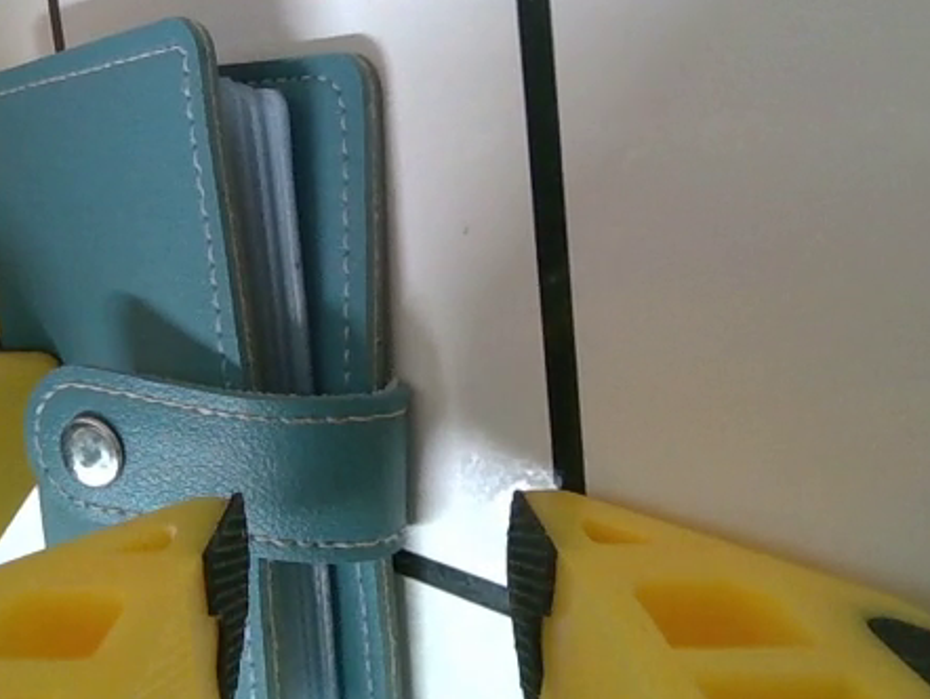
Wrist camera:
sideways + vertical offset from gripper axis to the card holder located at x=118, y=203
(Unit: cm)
Go 3.5 cm to the left and 2.5 cm up.
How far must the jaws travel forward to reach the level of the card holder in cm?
Around 3.6 cm to go.
